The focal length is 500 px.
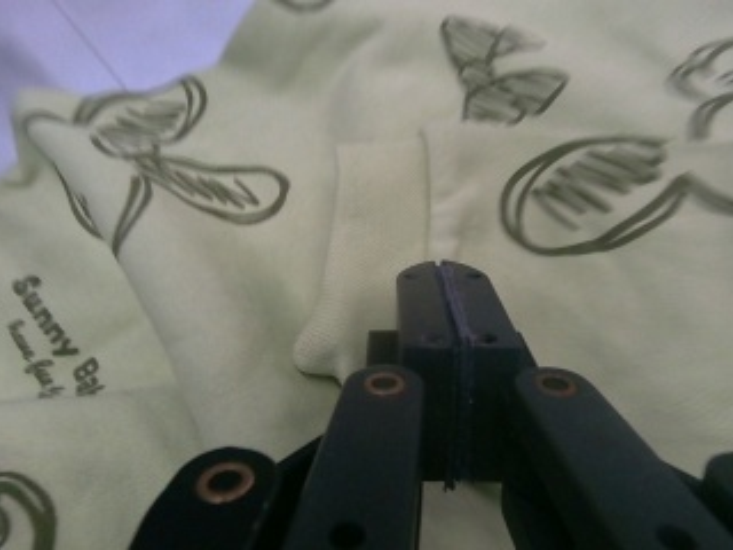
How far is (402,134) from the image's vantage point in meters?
0.14

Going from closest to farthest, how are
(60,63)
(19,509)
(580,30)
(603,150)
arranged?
(19,509) → (603,150) → (580,30) → (60,63)

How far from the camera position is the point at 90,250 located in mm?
153

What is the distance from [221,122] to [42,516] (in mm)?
119

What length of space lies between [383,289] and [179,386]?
0.161 ft

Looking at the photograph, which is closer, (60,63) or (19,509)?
(19,509)

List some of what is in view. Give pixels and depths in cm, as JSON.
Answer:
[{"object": "romper", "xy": [617, 285], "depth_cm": 10.7}]

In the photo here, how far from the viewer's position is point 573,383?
0.07 metres

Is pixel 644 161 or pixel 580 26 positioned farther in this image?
pixel 580 26

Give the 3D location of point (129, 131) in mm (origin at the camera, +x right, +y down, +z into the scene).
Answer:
(-73, -45, 158)

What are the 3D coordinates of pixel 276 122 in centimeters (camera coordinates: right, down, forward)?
(-2.9, -5.0, 16.6)

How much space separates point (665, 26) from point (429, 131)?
8.3cm

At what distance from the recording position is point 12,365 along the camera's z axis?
139 mm

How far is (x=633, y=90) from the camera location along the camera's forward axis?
13.3cm

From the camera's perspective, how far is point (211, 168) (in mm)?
156

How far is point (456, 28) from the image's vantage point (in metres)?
0.15

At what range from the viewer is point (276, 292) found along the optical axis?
127 millimetres

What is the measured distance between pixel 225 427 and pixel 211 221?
2.38 inches
